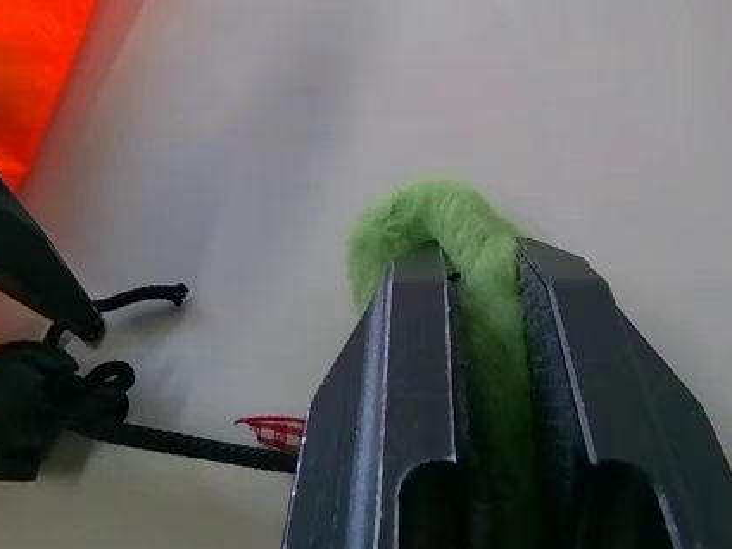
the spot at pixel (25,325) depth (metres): 0.134
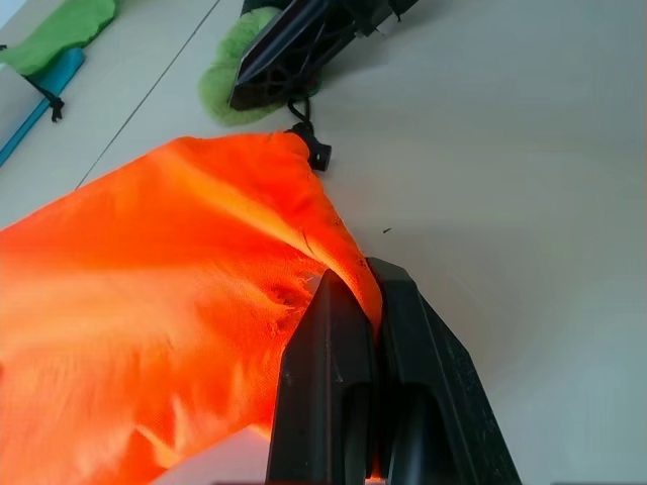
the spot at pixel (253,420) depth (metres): 0.112
